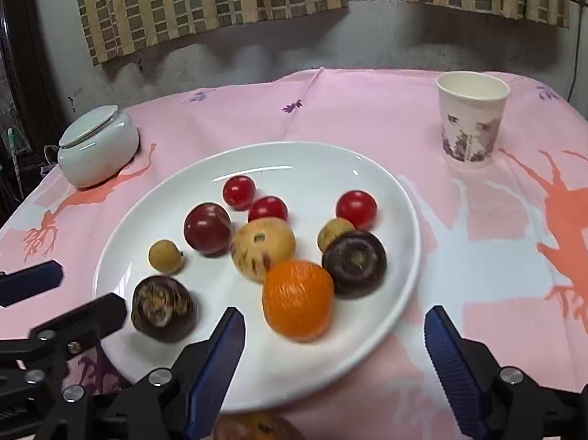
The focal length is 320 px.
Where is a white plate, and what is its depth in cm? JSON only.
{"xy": [277, 371], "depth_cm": 17.6}
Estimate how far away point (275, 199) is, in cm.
25.6
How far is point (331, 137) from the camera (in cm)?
35.8
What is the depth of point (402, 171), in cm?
30.6
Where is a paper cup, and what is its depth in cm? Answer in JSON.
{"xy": [473, 98], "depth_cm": 24.0}
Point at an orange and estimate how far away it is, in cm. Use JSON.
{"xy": [298, 293], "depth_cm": 16.9}
